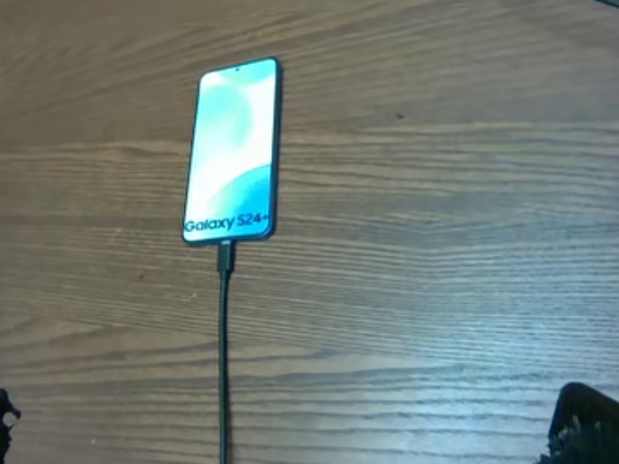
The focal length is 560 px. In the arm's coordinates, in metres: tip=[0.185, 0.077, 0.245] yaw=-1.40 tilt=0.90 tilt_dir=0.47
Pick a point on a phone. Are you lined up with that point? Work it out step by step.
Phone: at (232, 148)
Where the gripper would land if it went straight down: (442, 438)
Offset right in the image ≈ -0.140 m
Offset up in the image ≈ 0.212 m
Image right, in the arm's axes = (cos(yaw), sin(yaw)) = (cos(-1.40), sin(-1.40)) = (0.170, -0.985)
Image up, in the arm's axes = (-sin(yaw), cos(yaw)) = (0.985, 0.170)
Move = offset right × image right + offset up × image up = -0.140 × (0.170, -0.985) + 0.212 × (0.985, 0.170) = (0.185, 0.174) m
Target = tip + move = (0.185, 0.077) + (0.185, 0.174) = (0.370, 0.251) m
Length of the move = √(0.185² + 0.174²) = 0.254 m
Lined up (within 0.02 m)? 0.254 ≥ 0.02, so no
